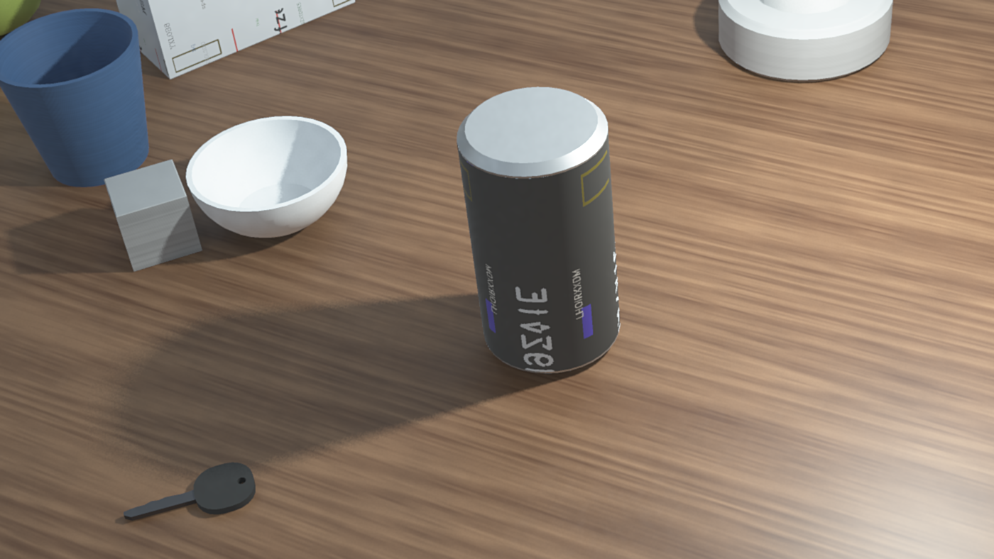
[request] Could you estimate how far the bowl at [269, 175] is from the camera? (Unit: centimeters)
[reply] 85
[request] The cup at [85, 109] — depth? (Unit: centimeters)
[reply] 83
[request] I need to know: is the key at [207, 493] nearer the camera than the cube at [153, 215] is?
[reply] yes
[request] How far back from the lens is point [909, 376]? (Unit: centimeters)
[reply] 69
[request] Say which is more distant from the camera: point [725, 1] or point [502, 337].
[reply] point [725, 1]
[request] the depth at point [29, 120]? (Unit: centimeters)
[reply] 84
